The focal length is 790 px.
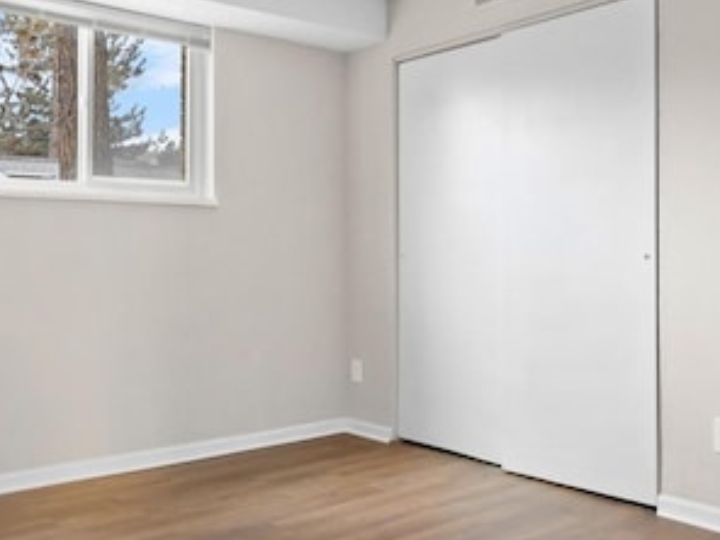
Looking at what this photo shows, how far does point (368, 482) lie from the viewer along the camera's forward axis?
3.69 metres

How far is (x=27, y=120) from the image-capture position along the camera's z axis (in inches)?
143

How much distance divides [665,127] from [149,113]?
8.19ft

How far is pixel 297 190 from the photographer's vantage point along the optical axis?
4.56 m

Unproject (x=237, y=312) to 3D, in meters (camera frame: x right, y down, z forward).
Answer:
(-0.67, 0.23, 4.29)

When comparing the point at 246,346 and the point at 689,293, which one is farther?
the point at 246,346

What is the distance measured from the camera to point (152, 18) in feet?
13.0

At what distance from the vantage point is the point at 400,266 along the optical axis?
4.53m

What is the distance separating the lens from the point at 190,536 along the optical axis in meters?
2.97

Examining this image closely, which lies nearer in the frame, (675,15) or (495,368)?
(675,15)

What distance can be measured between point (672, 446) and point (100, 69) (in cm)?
312

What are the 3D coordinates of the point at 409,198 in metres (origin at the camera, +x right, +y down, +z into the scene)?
(0.28, -0.41, 4.46)

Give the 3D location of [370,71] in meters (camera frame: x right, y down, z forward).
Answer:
(0.06, -1.18, 4.64)

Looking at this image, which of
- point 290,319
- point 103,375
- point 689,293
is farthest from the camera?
point 290,319

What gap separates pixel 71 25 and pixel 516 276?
246 cm

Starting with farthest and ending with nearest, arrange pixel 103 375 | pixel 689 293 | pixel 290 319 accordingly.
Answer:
pixel 290 319 → pixel 103 375 → pixel 689 293

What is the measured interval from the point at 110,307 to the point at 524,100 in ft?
7.33

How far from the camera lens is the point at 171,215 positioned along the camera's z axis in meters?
4.03

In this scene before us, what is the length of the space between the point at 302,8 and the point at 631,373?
2418 millimetres

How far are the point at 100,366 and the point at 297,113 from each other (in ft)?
5.92

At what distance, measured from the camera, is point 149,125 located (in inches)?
160

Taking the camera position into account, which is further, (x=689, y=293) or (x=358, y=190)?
(x=358, y=190)

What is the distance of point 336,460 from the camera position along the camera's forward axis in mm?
4078
